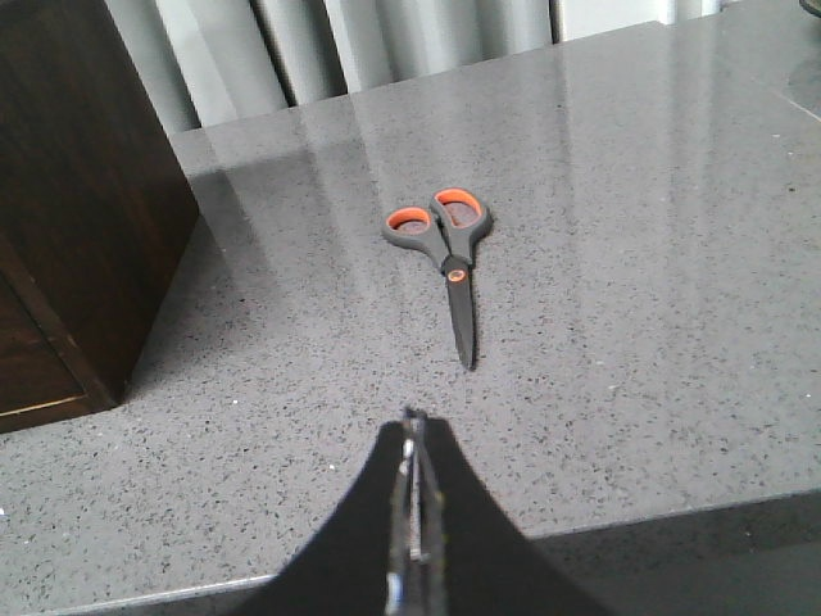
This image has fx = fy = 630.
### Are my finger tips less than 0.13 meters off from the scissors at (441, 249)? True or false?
False

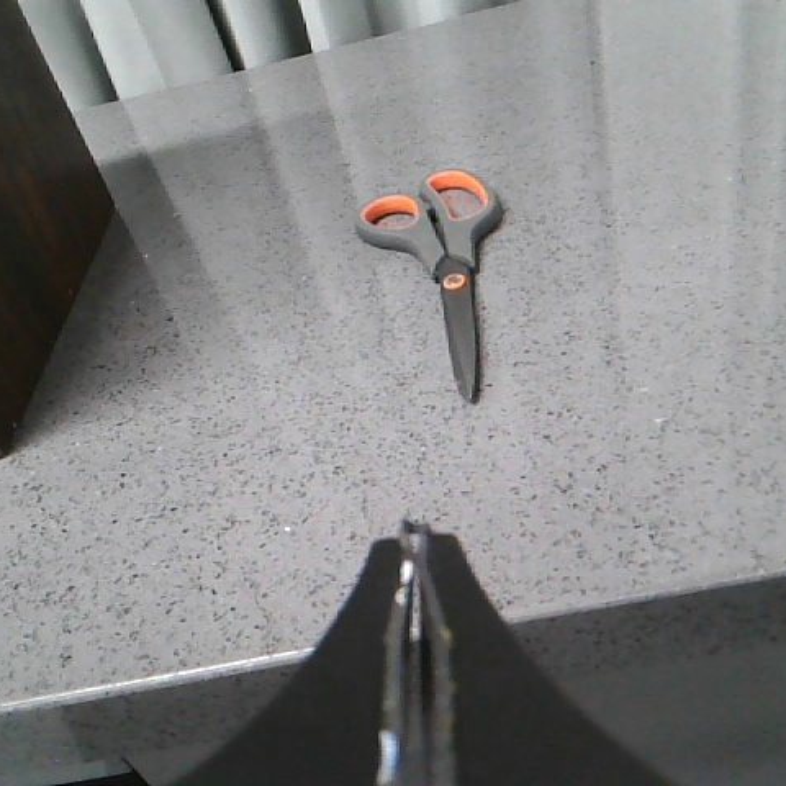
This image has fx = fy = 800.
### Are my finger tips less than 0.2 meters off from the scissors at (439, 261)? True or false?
False

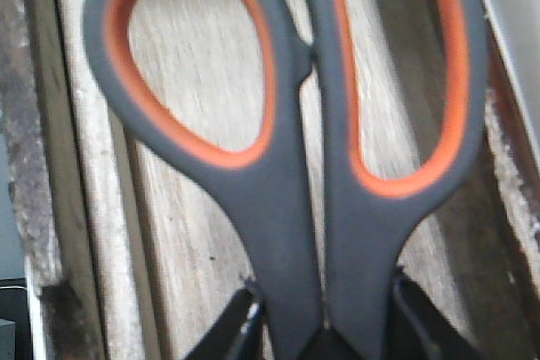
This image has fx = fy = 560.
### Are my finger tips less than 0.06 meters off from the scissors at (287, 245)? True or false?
True

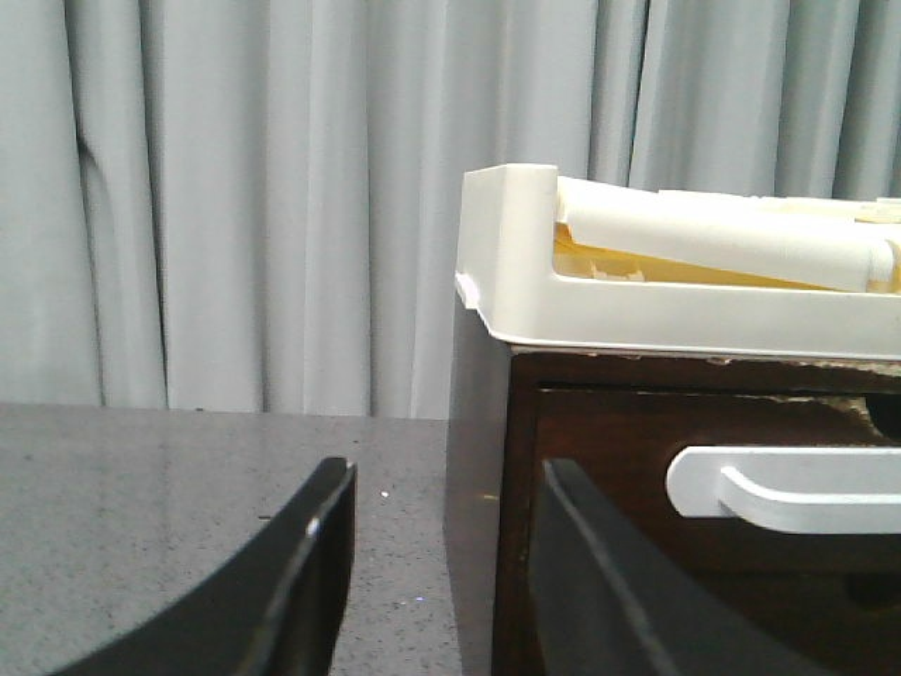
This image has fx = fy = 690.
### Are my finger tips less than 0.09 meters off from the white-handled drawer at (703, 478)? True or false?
False

